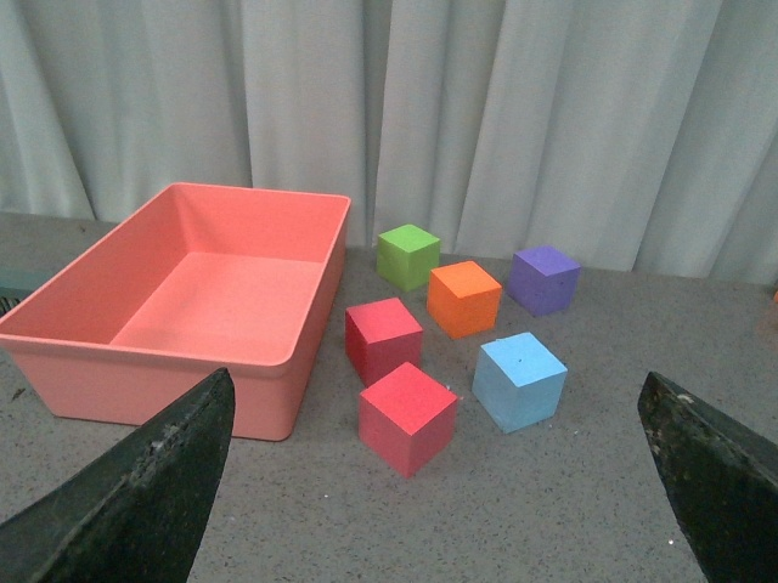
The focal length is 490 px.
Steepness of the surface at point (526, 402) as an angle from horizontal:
89°
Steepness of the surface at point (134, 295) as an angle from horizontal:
87°
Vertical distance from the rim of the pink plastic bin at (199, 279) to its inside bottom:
3.9 inches
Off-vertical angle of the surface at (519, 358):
89°
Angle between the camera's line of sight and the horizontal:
33°
